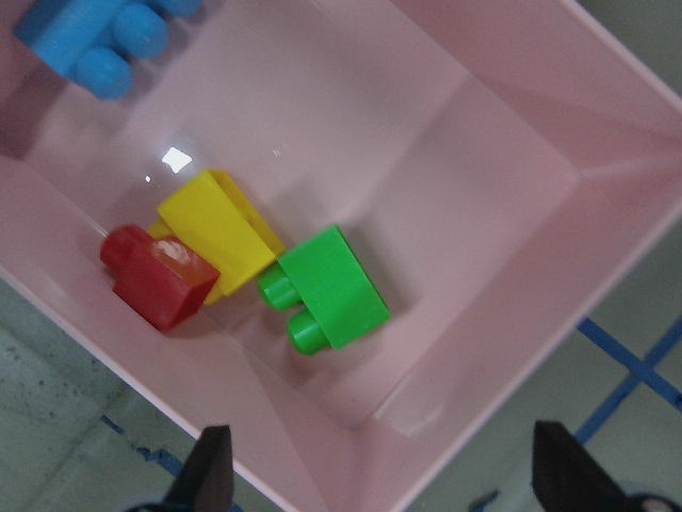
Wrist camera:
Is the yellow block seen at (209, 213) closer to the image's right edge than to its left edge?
No.

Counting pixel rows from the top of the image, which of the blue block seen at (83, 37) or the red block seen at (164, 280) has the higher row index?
The red block.

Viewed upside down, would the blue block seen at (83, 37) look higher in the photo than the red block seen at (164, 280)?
No.

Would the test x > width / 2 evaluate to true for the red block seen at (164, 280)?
No.

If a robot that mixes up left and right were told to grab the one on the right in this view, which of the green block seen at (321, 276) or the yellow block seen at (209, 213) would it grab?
The yellow block.

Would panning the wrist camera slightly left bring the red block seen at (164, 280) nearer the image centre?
Yes.

